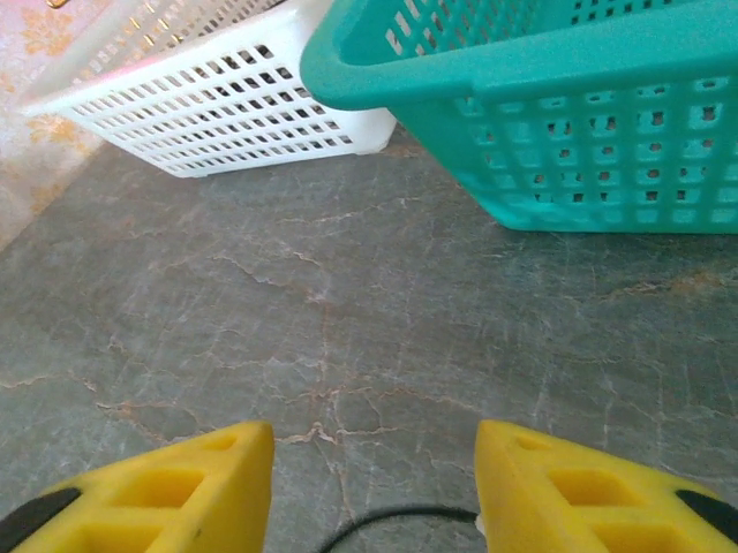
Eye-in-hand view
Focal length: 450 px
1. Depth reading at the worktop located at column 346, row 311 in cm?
21.4 cm
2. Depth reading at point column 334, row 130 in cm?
24.8 cm
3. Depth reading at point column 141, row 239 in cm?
33.9 cm
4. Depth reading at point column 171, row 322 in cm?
26.7 cm
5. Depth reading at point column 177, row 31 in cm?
39.8 cm
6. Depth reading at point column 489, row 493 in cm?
8.4 cm
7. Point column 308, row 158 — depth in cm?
28.1 cm
